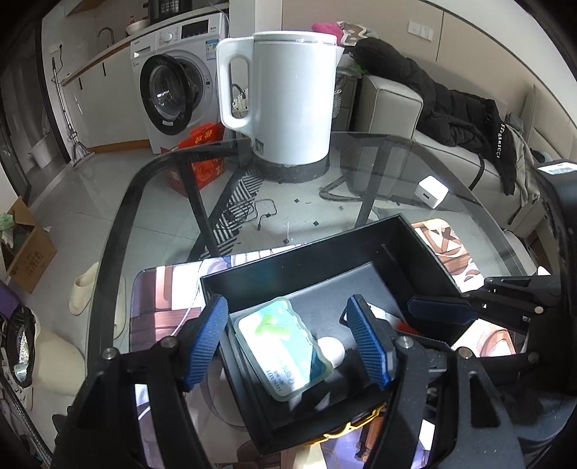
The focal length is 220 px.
The estimated depth of the spot at pixel (338, 384) from the camera is 0.152 m.
From the viewpoint of this photo, the spot at pixel (127, 166) is 1.181 m away.
The distance separating the spot at pixel (274, 421) and the spot at pixel (435, 315) is roughly 0.149 m.
